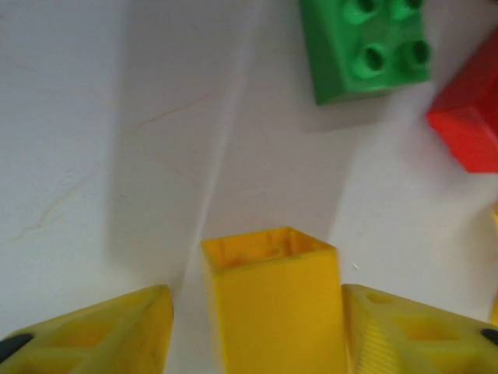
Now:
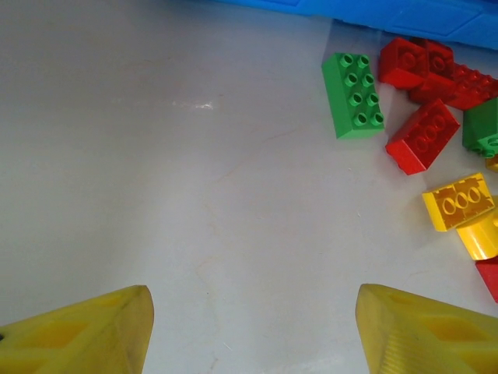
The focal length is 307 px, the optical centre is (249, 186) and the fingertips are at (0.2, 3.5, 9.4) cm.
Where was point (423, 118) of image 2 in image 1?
out of view
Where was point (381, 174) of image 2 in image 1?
[412, 172]
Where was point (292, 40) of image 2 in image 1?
out of view
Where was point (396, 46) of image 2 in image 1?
out of view
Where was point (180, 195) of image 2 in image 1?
out of view
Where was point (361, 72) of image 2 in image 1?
out of view
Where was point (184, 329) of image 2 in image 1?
out of view
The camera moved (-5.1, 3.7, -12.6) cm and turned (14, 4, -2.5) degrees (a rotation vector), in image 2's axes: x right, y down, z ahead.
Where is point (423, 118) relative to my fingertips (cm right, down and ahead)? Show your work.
Same point in image 1: out of view, so can't triangulate
Depth ≈ 25.1 cm
Right of the camera ≈ 14.4 cm
Down from the camera ≈ -5.7 cm
From the fingertips = (right, down, depth) - fingertips = (14.4, -5.7, 25.1) - (0.2, 3.5, 9.4) = (14.2, -9.2, 15.7) cm
Between the fingers? no
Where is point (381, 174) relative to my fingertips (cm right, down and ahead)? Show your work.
Same point in image 1: (412, 172)
Lens distortion: small
Corrected for the turn = (412, 172) rotated by (-14, -4, 2.5) degrees = (387, 254)
Parallax in y = 254 - 174 = 80 px
Pixels from centre = 254 - 186 = 68 px
Depth = (focal length * move down - pixels from centre * move ahead) / parallax = (307 * 3.7 - 68 * (-12.6)) / 80 = (1135.9 - (-856.8)) / 80 = 1992.7 / 80 = 24.9 cm
Right of the camera = (x - centre x) * depth / focal length = (381 - 249) * 24.9 / 307 = 10.7 cm
Down from the camera = (y - centre y) * depth / focal length = (174 - 186) * 24.9 / 307 = -1.0 cm
From the fingertips = (right, down, depth) - fingertips = (10.7, -1.0, 24.9) - (0.2, 3.5, 9.4) = (10.5, -4.5, 15.5) cm
Between the fingers? no
